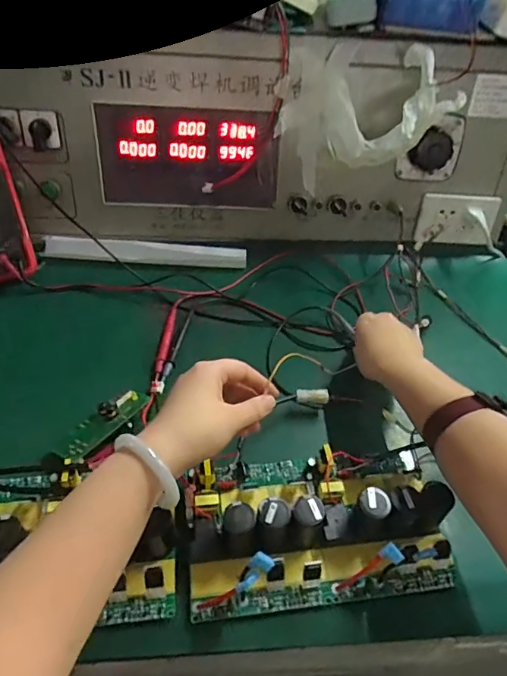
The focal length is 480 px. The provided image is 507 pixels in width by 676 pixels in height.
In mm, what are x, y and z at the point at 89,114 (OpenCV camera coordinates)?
(-220, -300, 639)

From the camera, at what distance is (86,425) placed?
514 mm

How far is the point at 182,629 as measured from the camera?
39.6 centimetres

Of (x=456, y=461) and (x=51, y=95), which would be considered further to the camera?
(x=51, y=95)

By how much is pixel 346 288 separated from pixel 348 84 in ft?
0.876

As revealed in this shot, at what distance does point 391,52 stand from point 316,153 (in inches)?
5.87

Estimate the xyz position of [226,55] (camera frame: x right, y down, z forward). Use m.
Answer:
(-0.034, -0.361, 0.608)

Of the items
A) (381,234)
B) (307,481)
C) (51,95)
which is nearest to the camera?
(307,481)

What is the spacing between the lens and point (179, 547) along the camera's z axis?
0.442m

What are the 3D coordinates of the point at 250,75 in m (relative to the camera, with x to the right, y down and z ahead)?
(-0.004, -0.341, 0.620)

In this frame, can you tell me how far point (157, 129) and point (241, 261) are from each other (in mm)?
217

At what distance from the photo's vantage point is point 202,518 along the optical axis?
43.9cm

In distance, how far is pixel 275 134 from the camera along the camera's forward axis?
2.156ft

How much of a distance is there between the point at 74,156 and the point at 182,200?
0.523ft

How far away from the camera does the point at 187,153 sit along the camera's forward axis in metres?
0.673

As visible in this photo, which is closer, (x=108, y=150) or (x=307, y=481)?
(x=307, y=481)

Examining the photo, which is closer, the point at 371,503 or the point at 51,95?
the point at 371,503

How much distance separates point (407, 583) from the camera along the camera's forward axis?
0.427 meters

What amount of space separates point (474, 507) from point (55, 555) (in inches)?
12.11

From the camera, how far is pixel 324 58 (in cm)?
60.5

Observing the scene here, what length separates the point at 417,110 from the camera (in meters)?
0.604

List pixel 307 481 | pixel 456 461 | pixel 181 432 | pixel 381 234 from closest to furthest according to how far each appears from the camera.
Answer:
pixel 181 432, pixel 456 461, pixel 307 481, pixel 381 234

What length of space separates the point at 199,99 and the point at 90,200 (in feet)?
0.694
